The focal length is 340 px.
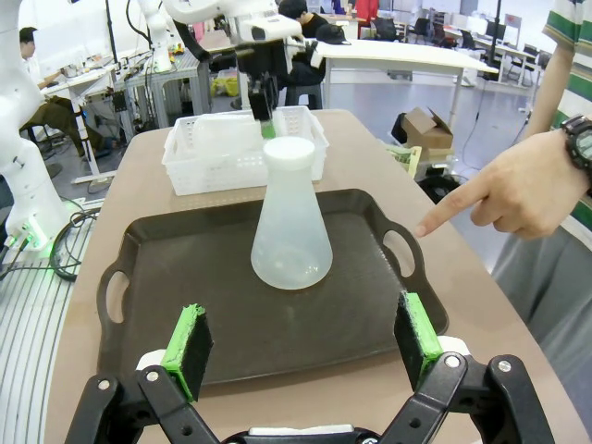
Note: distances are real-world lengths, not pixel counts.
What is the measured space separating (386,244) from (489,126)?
139.23 inches

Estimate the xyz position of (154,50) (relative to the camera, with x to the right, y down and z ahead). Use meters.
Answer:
(-0.983, -1.241, 1.941)

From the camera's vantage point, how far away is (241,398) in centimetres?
30.7

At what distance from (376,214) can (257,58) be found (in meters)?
0.304

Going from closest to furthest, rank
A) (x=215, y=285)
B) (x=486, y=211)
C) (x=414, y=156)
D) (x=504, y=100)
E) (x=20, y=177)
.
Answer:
(x=486, y=211) → (x=215, y=285) → (x=20, y=177) → (x=414, y=156) → (x=504, y=100)

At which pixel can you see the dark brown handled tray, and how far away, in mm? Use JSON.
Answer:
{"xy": [186, 278], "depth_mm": 427}

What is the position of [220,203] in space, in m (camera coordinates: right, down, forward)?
(-0.132, -0.046, 0.566)

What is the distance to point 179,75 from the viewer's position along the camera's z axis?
78.96 inches

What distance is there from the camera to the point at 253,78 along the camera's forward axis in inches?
19.52

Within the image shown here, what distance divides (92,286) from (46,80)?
2399mm

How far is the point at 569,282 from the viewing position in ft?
1.557

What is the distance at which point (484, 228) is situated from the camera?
1849 mm

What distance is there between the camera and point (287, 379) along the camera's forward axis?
12.75 inches

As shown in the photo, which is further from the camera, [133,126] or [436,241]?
[133,126]

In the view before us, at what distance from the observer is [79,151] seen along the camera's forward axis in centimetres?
257.3

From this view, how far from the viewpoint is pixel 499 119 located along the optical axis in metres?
3.337

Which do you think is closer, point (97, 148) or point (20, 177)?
point (20, 177)

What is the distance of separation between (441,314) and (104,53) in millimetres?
2715
